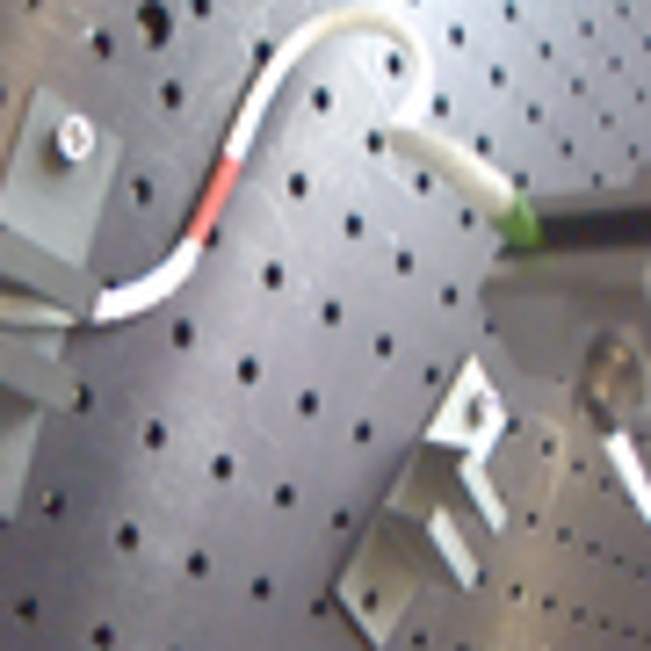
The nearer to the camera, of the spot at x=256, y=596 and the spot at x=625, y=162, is the spot at x=256, y=596.
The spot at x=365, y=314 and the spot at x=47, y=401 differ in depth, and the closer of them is the spot at x=47, y=401.
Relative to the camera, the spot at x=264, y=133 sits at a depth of 24.8 centimeters.
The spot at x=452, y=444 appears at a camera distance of 27.4 centimeters.
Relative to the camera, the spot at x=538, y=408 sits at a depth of 32.8 centimeters.
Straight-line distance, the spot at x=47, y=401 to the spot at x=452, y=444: 14.9 centimeters.
